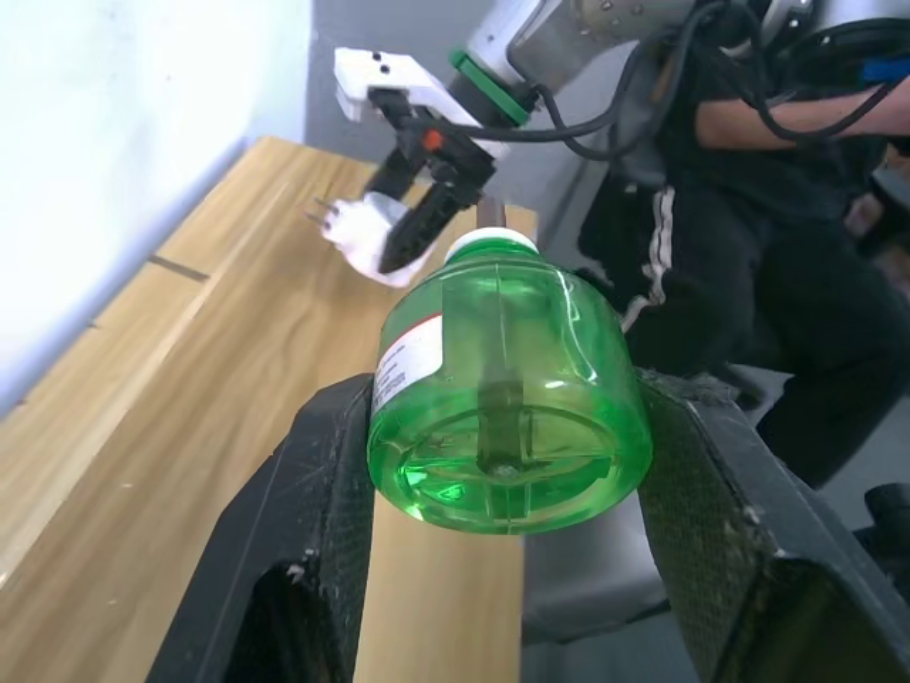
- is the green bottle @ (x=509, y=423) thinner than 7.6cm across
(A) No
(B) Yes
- (B)
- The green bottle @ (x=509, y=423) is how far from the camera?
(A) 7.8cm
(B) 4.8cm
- (A)
